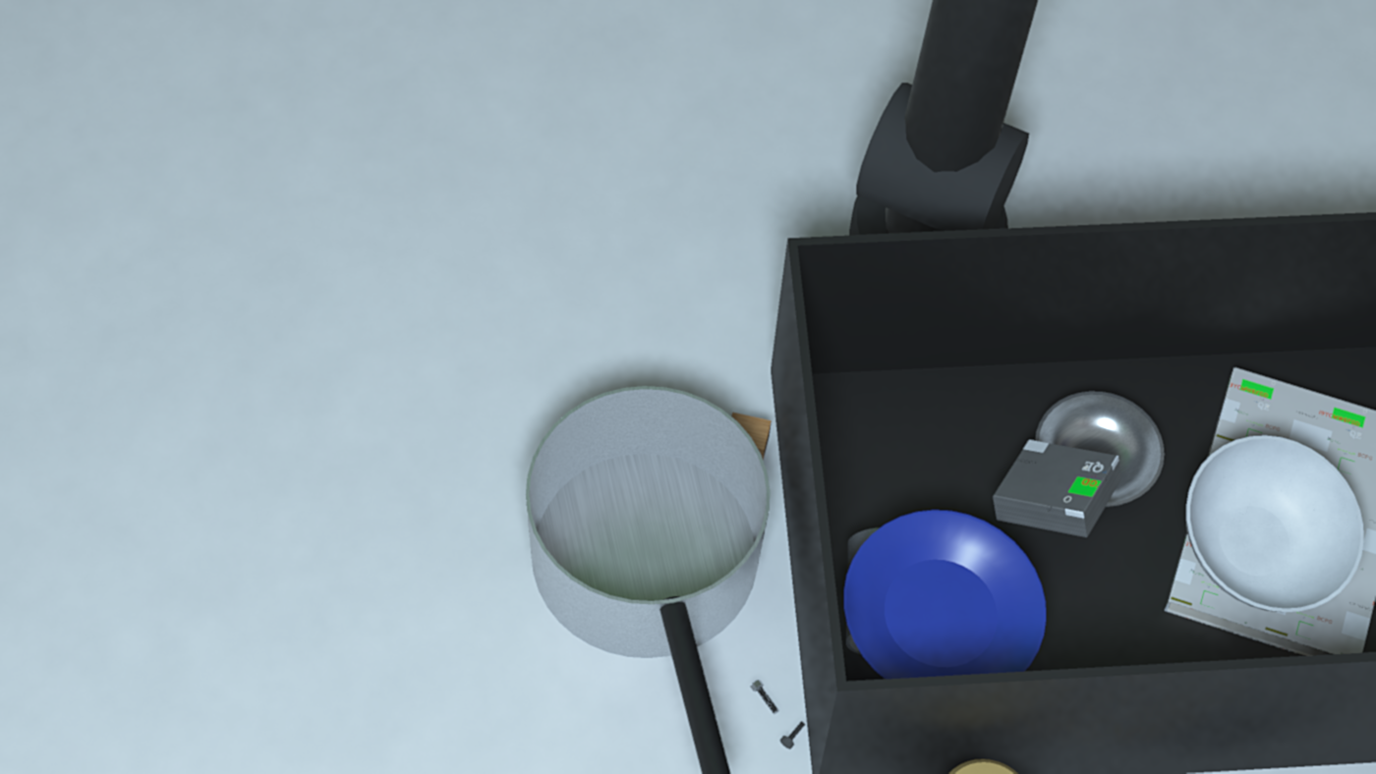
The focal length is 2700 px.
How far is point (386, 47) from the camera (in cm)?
255.5
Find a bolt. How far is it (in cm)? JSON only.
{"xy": [794, 733], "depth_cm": 222.4}
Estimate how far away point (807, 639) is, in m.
2.20
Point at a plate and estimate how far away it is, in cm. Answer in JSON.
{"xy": [944, 598], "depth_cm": 221.2}
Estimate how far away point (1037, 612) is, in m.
2.20
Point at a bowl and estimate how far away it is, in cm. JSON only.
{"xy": [1274, 524], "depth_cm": 230.7}
